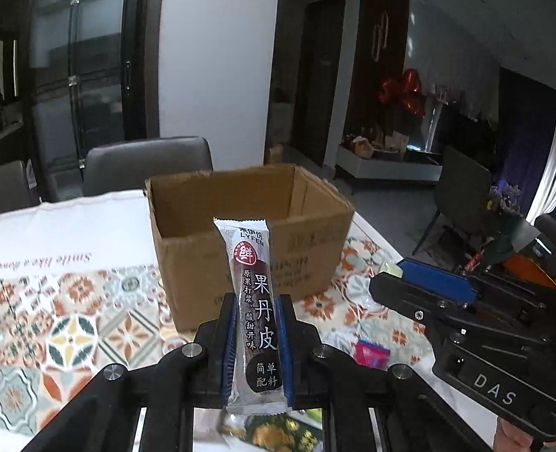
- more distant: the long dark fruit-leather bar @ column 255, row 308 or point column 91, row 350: Point column 91, row 350.
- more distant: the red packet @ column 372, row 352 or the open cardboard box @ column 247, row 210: The open cardboard box.
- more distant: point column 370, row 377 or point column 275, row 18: Point column 275, row 18.
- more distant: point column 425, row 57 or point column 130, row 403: Point column 425, row 57.
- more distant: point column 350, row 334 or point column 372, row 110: Point column 372, row 110.
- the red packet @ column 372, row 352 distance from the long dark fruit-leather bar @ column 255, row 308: 9.5 inches.
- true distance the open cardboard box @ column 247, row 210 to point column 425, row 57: 125.7 inches.
